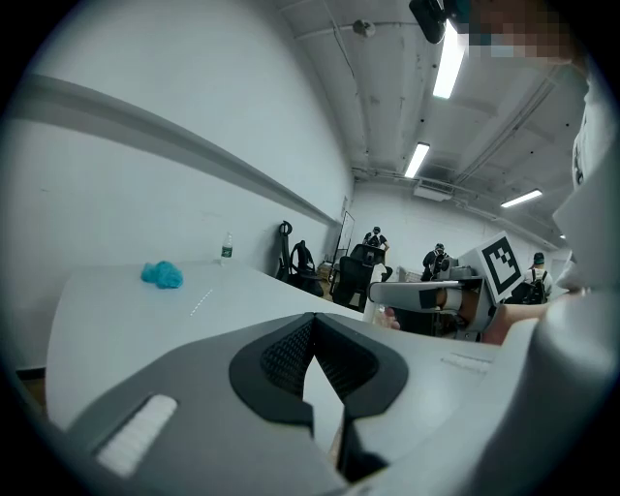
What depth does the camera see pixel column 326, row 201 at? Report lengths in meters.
2.601 meters.
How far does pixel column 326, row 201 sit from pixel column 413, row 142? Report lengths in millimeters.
2148 millimeters.
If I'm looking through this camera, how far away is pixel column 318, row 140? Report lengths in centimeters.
177.3 centimeters.
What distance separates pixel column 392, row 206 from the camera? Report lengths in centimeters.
397.2 centimeters.
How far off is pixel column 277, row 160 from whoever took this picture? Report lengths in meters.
1.228 meters.
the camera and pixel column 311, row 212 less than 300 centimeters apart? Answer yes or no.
Yes.
